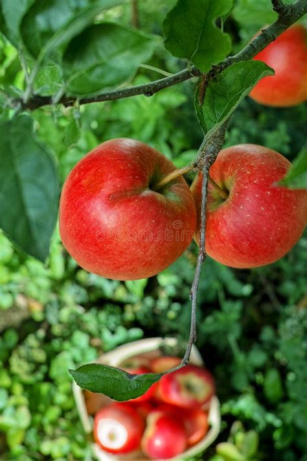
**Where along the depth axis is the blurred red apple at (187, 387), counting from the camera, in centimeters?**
101.0 centimeters.

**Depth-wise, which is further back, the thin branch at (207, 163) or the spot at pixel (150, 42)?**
The thin branch at (207, 163).

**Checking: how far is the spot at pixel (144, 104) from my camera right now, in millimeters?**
1002 millimeters.

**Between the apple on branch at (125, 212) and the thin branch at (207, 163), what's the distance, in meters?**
0.062 meters.

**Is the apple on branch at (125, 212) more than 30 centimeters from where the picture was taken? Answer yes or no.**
Yes.

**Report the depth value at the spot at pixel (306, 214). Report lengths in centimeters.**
47.7 centimeters.

